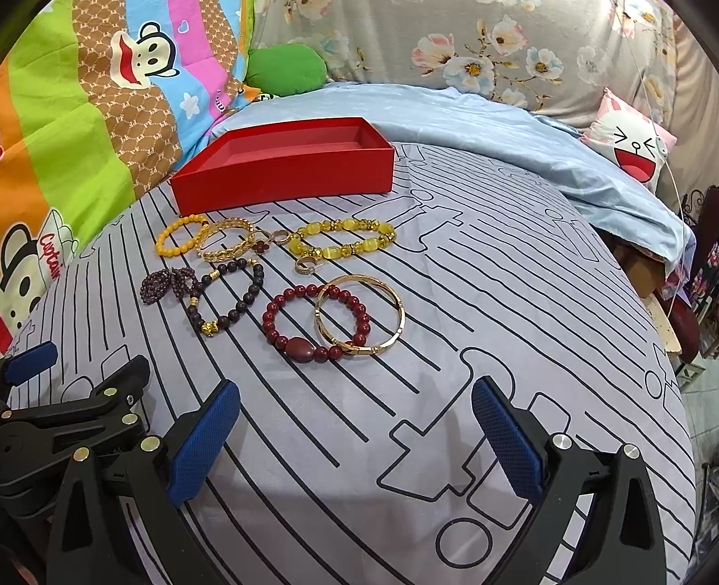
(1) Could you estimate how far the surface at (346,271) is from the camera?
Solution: Around 21.0cm.
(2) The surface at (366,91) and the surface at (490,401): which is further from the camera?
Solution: The surface at (366,91).
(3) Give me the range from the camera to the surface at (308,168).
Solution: Around 26.7cm.
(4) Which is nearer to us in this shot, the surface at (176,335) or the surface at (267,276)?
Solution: The surface at (176,335).
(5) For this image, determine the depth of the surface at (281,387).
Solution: Around 14.2cm.
